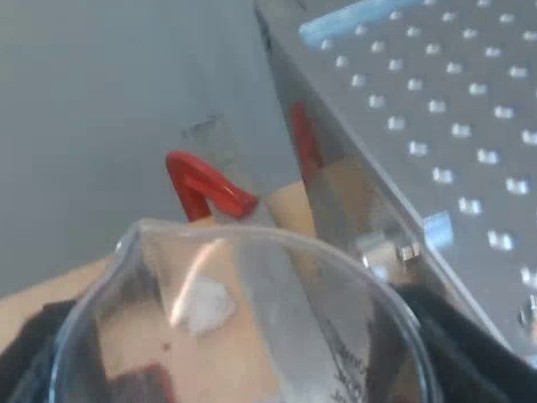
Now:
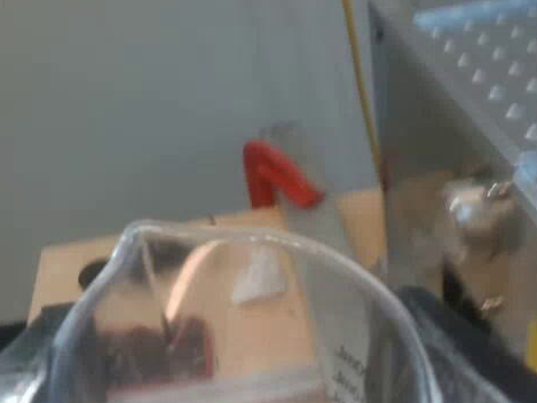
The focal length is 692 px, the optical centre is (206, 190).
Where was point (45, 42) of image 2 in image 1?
out of view
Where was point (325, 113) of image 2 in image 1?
[253, 95]
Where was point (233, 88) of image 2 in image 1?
[154, 88]
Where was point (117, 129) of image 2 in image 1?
[44, 152]
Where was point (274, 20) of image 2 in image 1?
[181, 11]
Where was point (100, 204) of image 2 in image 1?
[43, 229]
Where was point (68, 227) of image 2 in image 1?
[15, 258]
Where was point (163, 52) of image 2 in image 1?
[73, 64]
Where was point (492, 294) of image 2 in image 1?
hidden
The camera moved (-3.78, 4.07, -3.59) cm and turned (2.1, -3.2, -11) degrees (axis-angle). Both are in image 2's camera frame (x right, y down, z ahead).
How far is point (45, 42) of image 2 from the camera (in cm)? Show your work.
Match in image 1: out of view, so can't triangulate
Estimated depth ~ 113.4 cm
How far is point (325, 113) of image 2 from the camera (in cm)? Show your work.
Match in image 1: (253, 95)
Lens distortion: small
With the camera's turn undone = (253, 95) rotated by (-2.1, 3.2, 11) degrees = (306, 134)
Shift in y = 134 - 113 = 21 px
Pixels from centre = 134 - 190 = -56 px
Depth = (focal length * move down - pixels from centre * move ahead) / shift = (692 * 4.07 - (-56) * (-3.59)) / 21 = (2816.44 - 201.04) / 21 = 2615.4 / 21 = 124.5 cm
